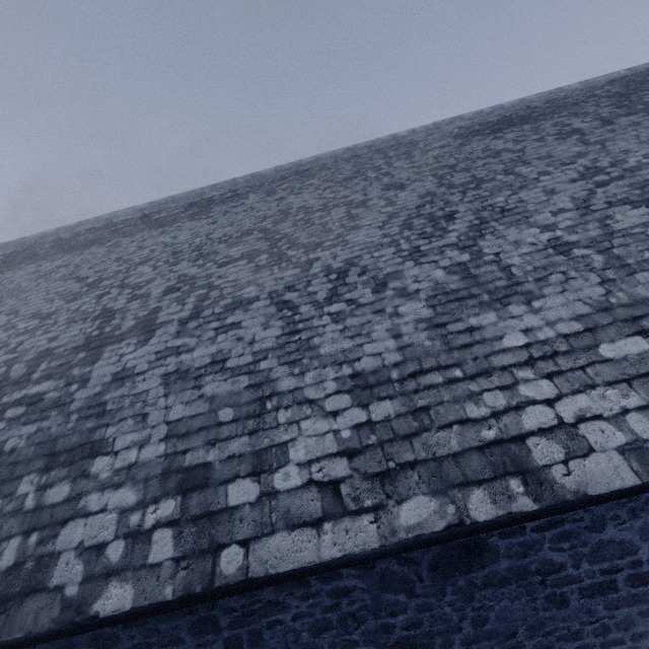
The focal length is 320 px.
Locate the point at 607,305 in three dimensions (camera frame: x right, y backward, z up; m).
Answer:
(3.70, -4.24, 0.25)

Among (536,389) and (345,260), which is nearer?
(536,389)

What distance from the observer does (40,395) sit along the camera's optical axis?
16.9 ft

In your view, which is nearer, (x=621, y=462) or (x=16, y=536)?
(x=621, y=462)

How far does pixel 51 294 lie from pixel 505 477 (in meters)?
9.22

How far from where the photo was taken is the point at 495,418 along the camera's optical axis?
359 cm

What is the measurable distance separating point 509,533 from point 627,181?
6394mm

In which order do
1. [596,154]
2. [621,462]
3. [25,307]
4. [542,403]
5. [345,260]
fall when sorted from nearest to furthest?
1. [621,462]
2. [542,403]
3. [345,260]
4. [596,154]
5. [25,307]

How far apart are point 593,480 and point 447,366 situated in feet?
5.60

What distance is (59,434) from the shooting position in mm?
4535

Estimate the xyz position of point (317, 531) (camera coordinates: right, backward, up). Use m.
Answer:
(-0.06, -3.19, -2.04)

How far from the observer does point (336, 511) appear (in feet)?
10.8

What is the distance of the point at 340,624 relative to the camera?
10.8 ft

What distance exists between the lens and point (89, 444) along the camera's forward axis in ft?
14.2

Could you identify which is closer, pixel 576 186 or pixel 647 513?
pixel 647 513

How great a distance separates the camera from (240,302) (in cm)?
566

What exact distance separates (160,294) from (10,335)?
321 cm

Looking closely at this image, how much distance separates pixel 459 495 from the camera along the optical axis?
3170 mm

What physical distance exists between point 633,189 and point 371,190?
4699 millimetres

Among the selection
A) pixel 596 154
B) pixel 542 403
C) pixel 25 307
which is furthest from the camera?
pixel 25 307

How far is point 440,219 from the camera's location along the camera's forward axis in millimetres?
6078

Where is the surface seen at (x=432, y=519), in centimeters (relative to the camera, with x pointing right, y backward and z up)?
(102, -308, -185)

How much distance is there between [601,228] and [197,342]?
669 centimetres
